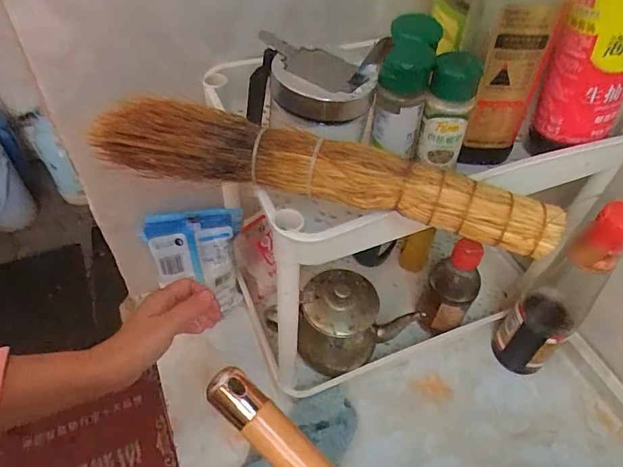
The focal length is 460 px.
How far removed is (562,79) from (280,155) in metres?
0.24

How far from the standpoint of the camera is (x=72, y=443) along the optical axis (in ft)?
3.71

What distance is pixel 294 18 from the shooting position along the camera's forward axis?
451mm

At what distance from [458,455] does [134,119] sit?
46.8cm

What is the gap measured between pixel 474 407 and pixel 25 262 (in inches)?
60.19

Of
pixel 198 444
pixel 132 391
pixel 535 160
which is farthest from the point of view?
pixel 132 391

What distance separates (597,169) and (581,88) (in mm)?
86

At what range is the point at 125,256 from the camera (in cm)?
54.7

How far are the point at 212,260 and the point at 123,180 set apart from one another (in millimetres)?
145

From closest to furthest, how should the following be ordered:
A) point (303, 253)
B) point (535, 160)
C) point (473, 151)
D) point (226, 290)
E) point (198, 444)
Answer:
point (303, 253), point (535, 160), point (473, 151), point (198, 444), point (226, 290)

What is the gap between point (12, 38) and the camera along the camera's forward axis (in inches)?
57.42

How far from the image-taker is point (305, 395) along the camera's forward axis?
0.51m

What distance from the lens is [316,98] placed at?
318mm

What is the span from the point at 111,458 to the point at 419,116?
1.16 metres

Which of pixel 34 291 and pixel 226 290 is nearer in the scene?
pixel 226 290

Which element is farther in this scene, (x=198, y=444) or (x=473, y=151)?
(x=198, y=444)

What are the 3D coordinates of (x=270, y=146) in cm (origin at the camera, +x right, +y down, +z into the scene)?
(-2.6, -5.6, 29.7)

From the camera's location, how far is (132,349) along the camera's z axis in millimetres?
384

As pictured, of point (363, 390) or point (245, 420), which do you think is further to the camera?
point (363, 390)

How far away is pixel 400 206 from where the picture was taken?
0.29 meters

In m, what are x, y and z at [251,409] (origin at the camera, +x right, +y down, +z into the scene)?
(-0.045, 0.131, 0.342)

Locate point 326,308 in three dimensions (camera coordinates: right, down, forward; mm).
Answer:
(16, 79, 482)

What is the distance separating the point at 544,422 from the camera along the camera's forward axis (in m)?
0.53
